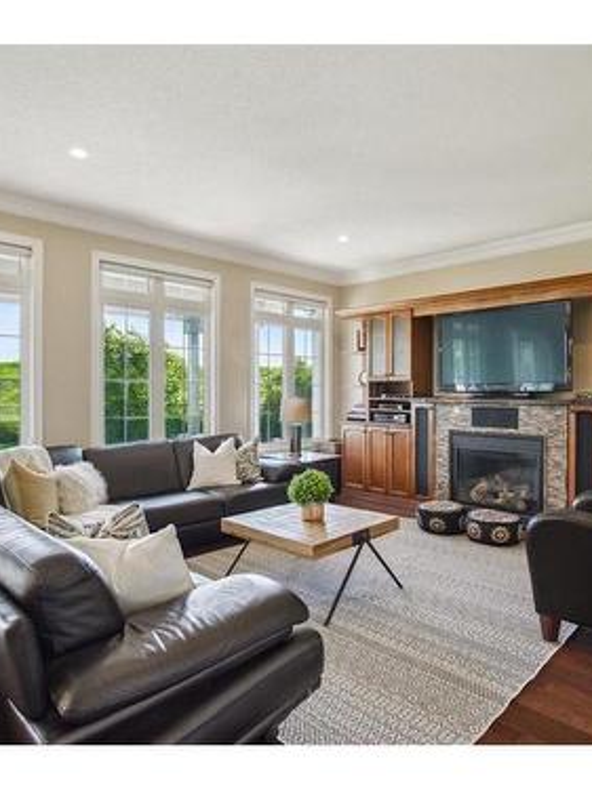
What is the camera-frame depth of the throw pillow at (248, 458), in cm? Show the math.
Edge pixels: (248, 440), (250, 483)
Actual size across the line of sight ~ 37.8 cm
Apparent size = sqrt((250 - 248)**2 + (483 - 440)**2) = 43 px
Focal length ~ 500 px
Depth = focal length * actual size / apparent size = 500 * 37.8 / 43 = 439.5 cm
